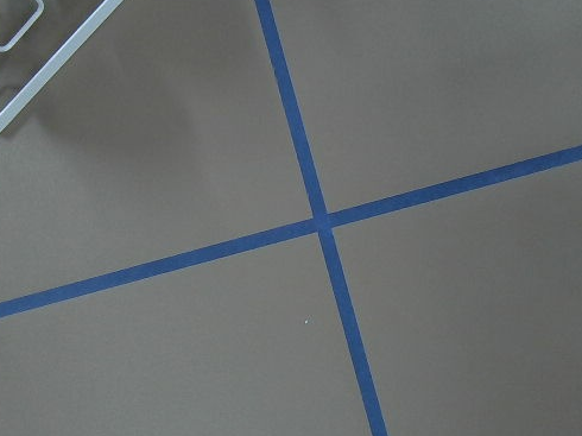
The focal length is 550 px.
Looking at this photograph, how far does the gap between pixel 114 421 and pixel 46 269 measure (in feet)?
0.380

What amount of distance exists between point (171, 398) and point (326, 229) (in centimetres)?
15.7

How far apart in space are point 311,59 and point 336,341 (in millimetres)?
195

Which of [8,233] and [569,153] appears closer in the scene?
[569,153]

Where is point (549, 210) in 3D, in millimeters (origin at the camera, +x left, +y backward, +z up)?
(-174, -368, 5)

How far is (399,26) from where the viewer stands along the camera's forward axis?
0.380 m

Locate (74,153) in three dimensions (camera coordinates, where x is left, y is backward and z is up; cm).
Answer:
(15.2, -39.3, 4.5)

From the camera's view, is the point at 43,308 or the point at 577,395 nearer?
the point at 577,395

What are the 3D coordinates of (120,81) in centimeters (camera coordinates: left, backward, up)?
(12.0, -39.3, 9.6)

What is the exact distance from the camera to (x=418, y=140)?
0.376 m

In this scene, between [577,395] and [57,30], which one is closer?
[577,395]

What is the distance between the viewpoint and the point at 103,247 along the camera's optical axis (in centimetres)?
38.9

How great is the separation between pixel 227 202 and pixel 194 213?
0.080ft

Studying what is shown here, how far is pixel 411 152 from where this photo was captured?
1.234 feet

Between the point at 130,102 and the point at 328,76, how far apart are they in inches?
5.52

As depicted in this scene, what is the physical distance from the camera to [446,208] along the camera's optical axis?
37.3 centimetres

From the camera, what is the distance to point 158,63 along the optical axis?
0.392 meters

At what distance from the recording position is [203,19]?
390mm

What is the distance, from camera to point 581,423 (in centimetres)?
36.1

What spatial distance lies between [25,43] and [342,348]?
0.310m

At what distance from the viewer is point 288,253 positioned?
0.380 meters
